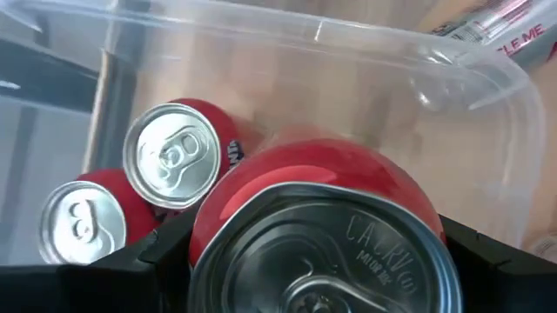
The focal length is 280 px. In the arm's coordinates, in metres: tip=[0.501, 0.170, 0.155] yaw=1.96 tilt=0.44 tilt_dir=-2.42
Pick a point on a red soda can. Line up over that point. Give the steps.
Red soda can: pixel (314, 235)
Spot straight below the gripper: (307, 208)
Offset right in the picture ≈ 0.005 m
Offset up in the picture ≈ -0.002 m
Picture right, in the arm's axes = (cos(yaw), sin(yaw)) = (cos(1.96), sin(1.96)) = (-0.379, 0.925)
Picture up, in the arm's axes = (-sin(yaw), cos(yaw)) = (-0.925, -0.379)
Move = offset right × picture right + offset up × picture up = 0.005 × (-0.379, 0.925) + (-0.002) × (-0.925, -0.379) = (0.000, 0.005) m
Target = tip + move = (0.501, 0.170) + (0.000, 0.005) = (0.501, 0.175) m
Distance to move = √(0.000² + 0.005²) = 0.005 m
Lined up before the move (within 0.02 m)? 0.005 < 0.02, so yes
